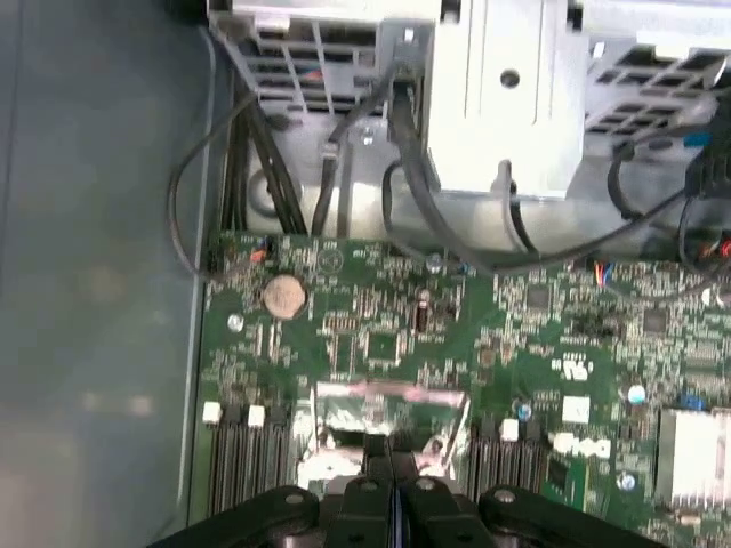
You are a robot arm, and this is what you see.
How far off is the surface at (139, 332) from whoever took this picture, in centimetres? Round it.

~16cm

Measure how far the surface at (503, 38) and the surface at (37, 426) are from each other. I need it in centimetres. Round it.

~17cm

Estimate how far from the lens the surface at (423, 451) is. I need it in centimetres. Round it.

~21cm

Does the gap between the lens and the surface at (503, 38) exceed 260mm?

no

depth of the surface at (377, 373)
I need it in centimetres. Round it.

~22cm

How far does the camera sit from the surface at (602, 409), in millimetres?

~219mm

